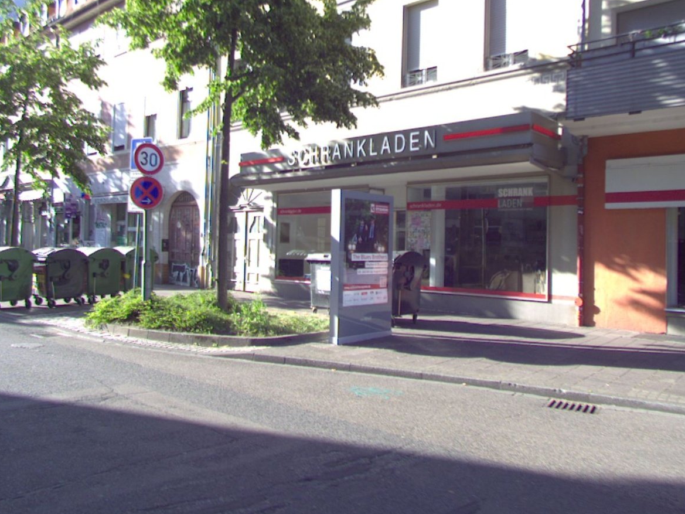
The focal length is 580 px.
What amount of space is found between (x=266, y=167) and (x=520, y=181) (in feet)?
22.4

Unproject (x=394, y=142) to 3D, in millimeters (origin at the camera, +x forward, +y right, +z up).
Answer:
(13092, 1160, 2515)

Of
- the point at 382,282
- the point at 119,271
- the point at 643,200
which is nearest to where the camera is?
the point at 382,282

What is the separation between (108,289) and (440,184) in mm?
9066

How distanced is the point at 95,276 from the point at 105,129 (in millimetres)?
7574

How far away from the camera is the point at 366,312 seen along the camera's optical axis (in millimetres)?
9842

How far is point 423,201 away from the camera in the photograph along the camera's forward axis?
590 inches

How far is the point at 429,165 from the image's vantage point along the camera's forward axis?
12278mm

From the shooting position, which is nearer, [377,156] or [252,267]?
[377,156]

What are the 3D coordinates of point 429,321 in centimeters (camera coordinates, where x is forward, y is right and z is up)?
(1235, 183, -131)

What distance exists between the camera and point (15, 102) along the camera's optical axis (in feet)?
57.9

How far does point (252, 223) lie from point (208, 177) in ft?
8.51

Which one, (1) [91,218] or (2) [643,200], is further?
(1) [91,218]

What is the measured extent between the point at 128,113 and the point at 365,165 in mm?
12815

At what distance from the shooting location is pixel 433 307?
45.9ft

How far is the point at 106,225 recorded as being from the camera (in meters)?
24.9

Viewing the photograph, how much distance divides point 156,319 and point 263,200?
8451mm

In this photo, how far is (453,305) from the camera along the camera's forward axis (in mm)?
13665

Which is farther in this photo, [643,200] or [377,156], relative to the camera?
[377,156]

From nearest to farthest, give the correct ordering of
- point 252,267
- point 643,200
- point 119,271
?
point 643,200, point 119,271, point 252,267

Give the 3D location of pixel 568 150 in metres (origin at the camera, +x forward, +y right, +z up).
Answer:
(11.88, 4.62, 2.11)

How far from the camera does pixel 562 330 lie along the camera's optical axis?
11175mm

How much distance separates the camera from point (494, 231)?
1930cm
